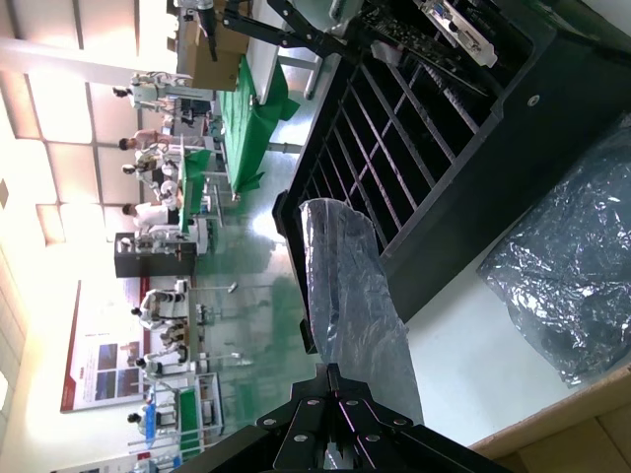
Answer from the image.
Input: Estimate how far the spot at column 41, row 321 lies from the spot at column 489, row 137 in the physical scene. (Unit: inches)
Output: Approx. 371 in
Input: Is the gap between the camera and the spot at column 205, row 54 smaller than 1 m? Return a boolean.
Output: False
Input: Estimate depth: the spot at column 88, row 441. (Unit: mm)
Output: Approx. 6621 mm
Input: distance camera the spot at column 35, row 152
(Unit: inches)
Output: Approx. 278 in
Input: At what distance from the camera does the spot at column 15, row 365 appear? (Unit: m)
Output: Approx. 6.92 m
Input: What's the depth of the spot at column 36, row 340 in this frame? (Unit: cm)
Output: Approx. 745 cm
